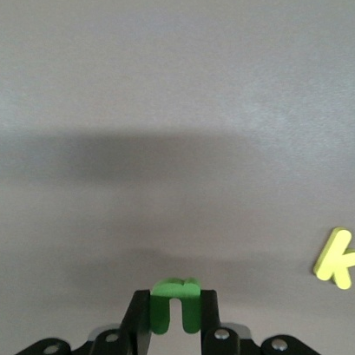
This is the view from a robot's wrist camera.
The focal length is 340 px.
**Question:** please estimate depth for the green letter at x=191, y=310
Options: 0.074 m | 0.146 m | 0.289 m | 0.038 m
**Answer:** 0.146 m

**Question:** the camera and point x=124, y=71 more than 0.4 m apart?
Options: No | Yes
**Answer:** No

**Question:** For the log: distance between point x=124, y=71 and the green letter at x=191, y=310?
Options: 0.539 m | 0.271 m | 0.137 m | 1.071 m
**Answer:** 0.137 m

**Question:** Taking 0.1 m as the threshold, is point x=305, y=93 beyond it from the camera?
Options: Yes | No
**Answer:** Yes

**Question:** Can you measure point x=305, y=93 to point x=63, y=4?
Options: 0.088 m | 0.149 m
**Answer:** 0.149 m

